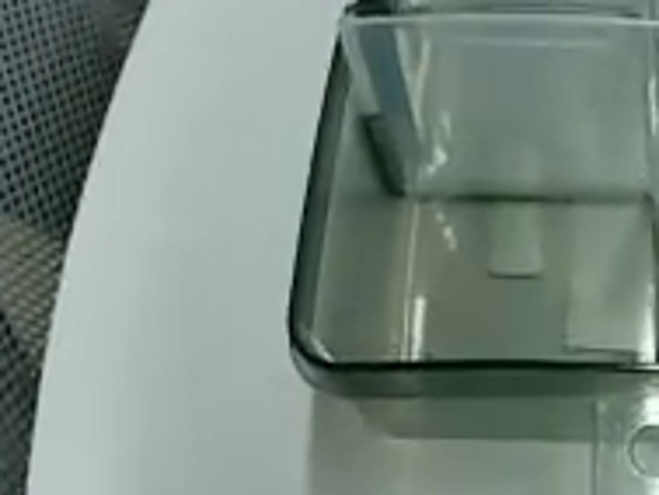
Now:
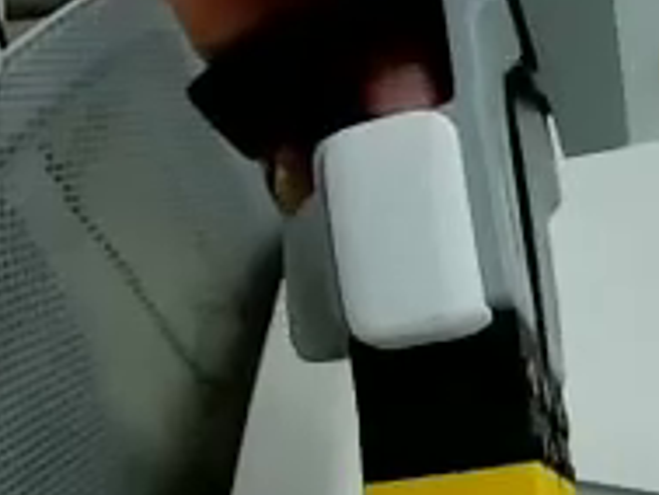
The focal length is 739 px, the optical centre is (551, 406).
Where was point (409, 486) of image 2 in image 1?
moved
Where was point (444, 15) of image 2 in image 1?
out of view
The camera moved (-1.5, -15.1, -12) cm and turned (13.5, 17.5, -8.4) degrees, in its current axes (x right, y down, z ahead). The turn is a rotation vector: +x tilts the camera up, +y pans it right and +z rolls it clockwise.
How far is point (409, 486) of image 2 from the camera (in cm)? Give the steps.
In image 1: it moved, so can't triangulate
Estimated depth ≈ 10.3 cm
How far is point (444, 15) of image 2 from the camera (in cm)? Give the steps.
In image 1: out of view, so can't triangulate
Estimated depth ≈ 10.2 cm
